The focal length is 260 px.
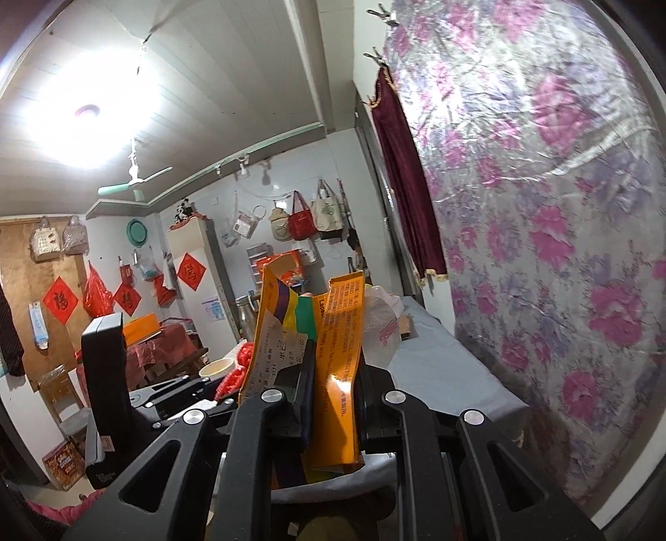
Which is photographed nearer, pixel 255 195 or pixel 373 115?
pixel 373 115

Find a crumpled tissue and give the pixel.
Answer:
(381, 329)

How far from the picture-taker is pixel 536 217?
333mm

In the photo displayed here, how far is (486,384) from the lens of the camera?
1.130 ft

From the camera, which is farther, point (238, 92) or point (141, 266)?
point (141, 266)

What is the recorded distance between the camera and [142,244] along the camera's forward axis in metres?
2.658

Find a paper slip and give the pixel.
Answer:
(274, 354)

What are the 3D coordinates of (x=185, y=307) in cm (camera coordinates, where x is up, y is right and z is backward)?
(-32.0, -195.5, -293.8)

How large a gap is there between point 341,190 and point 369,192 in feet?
1.068

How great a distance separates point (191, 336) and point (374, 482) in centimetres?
320.4

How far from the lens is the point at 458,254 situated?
0.751 metres

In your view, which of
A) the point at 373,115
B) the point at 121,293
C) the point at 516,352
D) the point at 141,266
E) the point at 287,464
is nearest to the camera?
the point at 287,464

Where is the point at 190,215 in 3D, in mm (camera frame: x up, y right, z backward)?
(793, -1691, -2586)

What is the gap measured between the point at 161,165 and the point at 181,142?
0.393m

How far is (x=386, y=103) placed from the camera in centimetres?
92.0

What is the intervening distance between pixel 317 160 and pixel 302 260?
1.148 metres

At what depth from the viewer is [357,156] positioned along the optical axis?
247.9cm

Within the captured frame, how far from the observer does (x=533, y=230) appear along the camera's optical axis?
35.2 centimetres

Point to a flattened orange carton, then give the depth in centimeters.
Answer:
[339,358], 10.1 centimeters

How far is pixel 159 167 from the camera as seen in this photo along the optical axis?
1.831 metres
